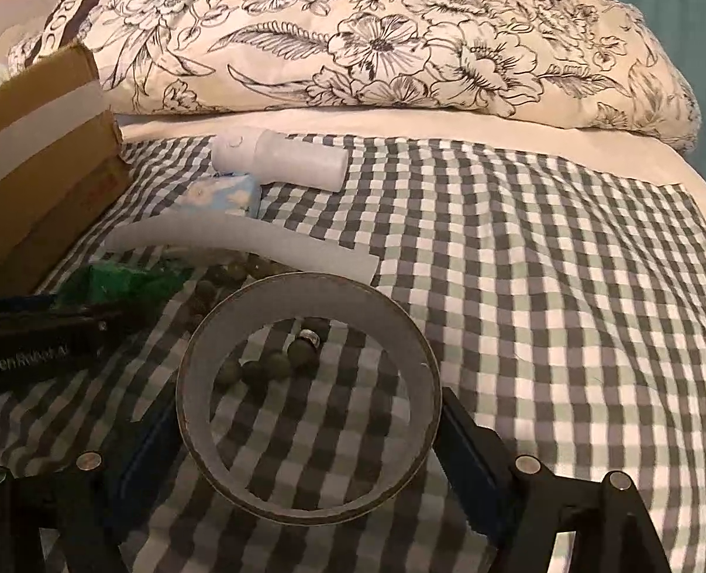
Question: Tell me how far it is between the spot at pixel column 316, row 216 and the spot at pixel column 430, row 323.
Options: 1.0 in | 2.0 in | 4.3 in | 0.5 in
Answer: 4.3 in

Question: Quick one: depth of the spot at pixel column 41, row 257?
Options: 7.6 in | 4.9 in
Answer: 7.6 in

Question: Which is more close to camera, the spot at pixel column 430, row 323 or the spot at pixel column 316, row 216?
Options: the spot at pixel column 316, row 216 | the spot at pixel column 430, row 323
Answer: the spot at pixel column 430, row 323

